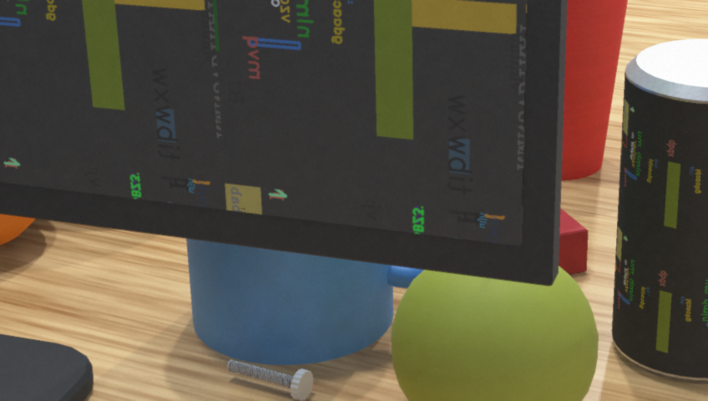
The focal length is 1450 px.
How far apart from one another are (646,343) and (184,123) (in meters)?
0.230

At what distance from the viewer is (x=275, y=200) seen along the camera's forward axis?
42.4cm

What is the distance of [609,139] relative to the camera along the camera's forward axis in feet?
2.654

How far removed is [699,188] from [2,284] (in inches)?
12.53

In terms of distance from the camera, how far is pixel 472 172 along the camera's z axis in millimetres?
399

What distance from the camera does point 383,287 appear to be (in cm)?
60.2

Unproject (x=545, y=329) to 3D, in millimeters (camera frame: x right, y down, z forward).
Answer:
(65, 44, 496)

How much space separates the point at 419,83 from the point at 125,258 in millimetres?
321

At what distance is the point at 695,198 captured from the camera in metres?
0.532

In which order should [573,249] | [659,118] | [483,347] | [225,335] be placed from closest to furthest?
[483,347] < [659,118] < [225,335] < [573,249]

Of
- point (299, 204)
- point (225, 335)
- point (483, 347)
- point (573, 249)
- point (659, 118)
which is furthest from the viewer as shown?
point (573, 249)

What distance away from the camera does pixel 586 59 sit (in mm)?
724

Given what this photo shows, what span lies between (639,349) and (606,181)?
0.197 metres

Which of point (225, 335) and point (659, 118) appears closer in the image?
point (659, 118)

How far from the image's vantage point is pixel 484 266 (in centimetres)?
41.0

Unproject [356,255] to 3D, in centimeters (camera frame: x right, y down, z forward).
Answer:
(0.1, 1.6, 42.3)

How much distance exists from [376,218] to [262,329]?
180 mm

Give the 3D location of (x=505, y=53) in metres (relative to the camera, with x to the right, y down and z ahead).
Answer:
(0.040, -0.039, 0.382)

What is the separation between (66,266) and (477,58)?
1.129 feet

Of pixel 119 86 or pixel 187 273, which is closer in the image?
pixel 119 86

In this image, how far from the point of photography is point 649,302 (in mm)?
559

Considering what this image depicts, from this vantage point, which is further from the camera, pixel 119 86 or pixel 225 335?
pixel 225 335

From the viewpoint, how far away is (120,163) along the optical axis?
0.438m
